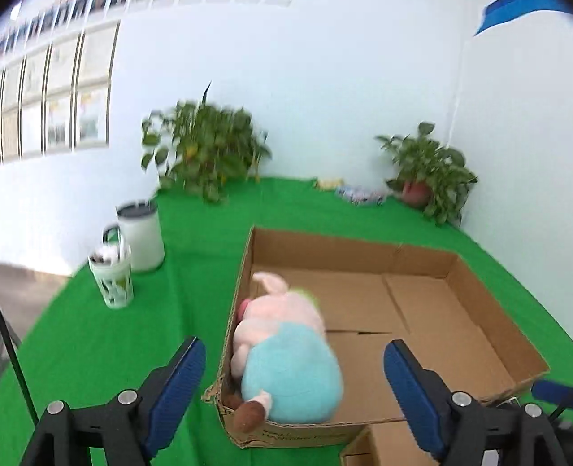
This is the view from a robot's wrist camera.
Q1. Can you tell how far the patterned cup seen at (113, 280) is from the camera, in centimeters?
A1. about 33 centimeters

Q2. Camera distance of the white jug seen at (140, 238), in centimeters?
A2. about 43 centimeters

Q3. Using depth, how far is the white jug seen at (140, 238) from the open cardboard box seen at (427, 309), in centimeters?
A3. about 52 centimeters

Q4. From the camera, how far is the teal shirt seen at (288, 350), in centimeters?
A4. about 21 centimeters

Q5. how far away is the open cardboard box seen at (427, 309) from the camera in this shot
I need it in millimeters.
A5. about 432 millimeters

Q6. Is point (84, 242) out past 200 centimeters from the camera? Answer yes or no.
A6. no

